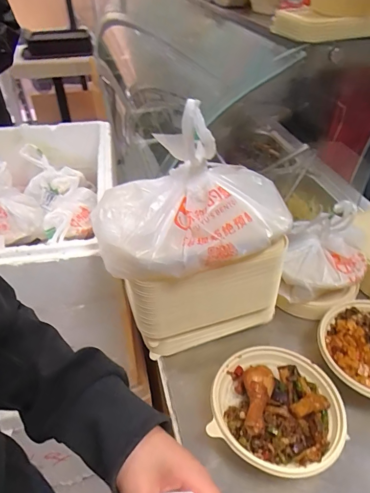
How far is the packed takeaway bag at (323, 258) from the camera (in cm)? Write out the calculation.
Edge pixels: (351, 202), (289, 302)
Real size: about 21.7 cm
Apparent size = sqrt((351 - 289)^2 + (302 - 202)^2) = 118 px
Focal length: about 360 px
Depth = focal length * real size / apparent size = 360 * 21.7 / 118 = 66.2 cm
